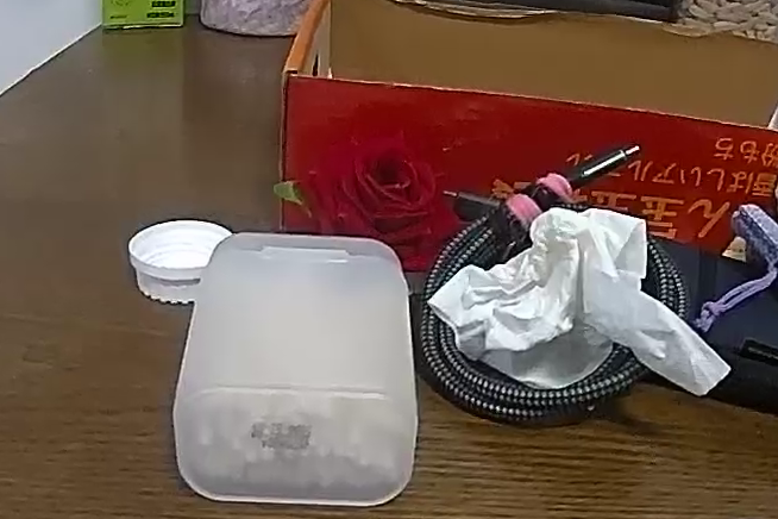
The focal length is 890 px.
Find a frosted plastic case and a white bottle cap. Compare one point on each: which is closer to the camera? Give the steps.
Frosted plastic case: pixel (297, 363), depth ≈ 23.5 cm
White bottle cap: pixel (176, 250), depth ≈ 33.1 cm
Comparison: 23.5 < 33.1
Closer: frosted plastic case
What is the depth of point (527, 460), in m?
0.270
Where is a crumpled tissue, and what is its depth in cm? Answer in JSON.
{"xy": [570, 292], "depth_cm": 28.1}
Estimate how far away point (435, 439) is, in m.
0.273
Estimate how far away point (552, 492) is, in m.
0.258
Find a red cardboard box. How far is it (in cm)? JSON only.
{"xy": [503, 162], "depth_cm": 36.9}
